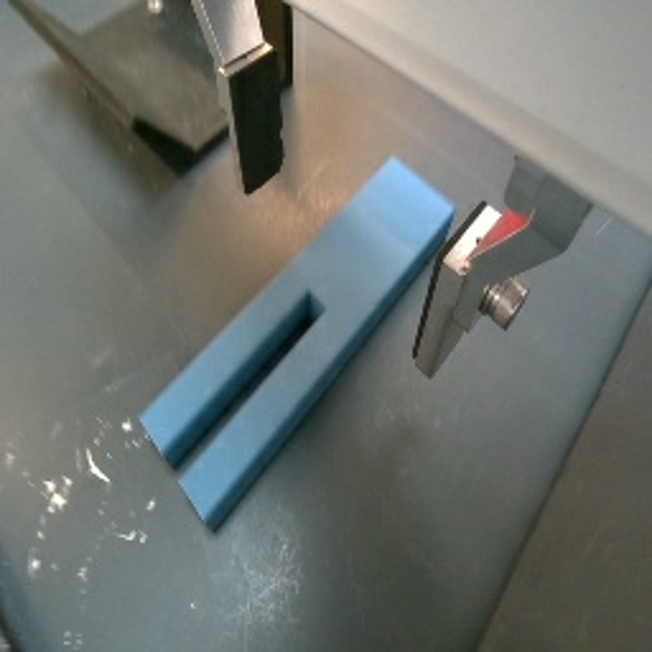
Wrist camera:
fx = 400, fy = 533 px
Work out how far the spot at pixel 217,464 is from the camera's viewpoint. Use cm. 13.9 centimetres.
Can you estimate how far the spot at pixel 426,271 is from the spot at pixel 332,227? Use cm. 5.0 centimetres.
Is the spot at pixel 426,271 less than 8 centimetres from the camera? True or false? False.
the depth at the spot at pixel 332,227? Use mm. 183 millimetres.
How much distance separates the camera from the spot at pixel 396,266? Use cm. 17.5 centimetres.
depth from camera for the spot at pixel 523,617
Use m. 0.123 metres.
